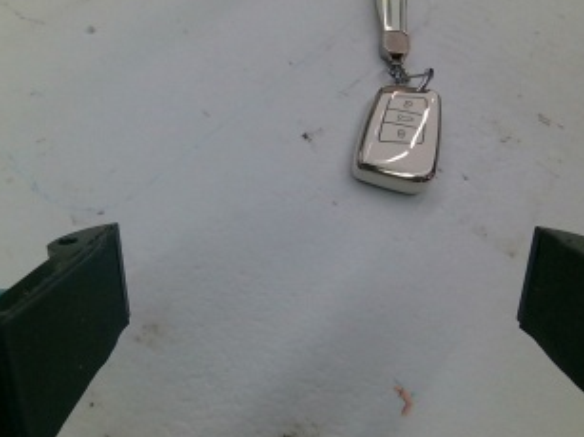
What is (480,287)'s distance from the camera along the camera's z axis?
19.6cm

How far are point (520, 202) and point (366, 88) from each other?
0.356 ft

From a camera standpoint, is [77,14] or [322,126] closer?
[322,126]

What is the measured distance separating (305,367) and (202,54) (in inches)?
7.64

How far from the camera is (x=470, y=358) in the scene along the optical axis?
0.588 feet

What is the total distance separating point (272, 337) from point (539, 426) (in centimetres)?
11.4

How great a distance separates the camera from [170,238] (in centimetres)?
19.4

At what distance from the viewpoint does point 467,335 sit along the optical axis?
0.604ft

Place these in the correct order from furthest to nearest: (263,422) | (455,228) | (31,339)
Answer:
1. (455,228)
2. (263,422)
3. (31,339)

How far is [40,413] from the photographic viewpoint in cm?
6.2

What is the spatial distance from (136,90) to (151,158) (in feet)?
0.167

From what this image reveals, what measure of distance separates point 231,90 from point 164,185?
0.242ft

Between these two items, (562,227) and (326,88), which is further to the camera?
(326,88)

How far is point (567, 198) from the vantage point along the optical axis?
0.226 metres

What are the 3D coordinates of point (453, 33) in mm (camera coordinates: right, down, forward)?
(111, -128, 286)

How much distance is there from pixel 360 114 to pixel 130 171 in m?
0.132

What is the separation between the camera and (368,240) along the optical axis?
0.202 m

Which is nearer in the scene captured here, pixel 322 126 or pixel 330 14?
pixel 322 126

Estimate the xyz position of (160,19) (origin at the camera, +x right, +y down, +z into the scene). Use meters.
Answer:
(-0.086, -0.130, 0.267)

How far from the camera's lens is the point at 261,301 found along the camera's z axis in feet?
0.601

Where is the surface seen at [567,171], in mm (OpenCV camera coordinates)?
(155, -26, 235)

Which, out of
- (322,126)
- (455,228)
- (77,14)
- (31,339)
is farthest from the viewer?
(77,14)

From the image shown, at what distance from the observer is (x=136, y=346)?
16.9 cm
